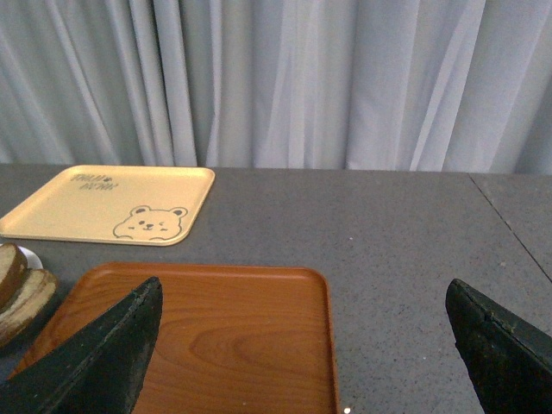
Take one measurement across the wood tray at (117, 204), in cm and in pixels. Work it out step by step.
Real size ≈ 31.2 cm
Edge pixels: (22, 203), (200, 207)
Size in the image = √((200 − 22)² + (207 − 203)²) = 178 px
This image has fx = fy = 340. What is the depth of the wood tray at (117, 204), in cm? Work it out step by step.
Depth = focal length × real size / size in the image = 340 × 31.2 / 178 = 59.6 cm
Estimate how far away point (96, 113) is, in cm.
66.1
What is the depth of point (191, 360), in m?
0.343
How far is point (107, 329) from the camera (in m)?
0.075
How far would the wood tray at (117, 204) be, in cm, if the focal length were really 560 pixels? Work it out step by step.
Depth = focal length × real size / size in the image = 560 × 31.2 / 178 = 98.2 cm
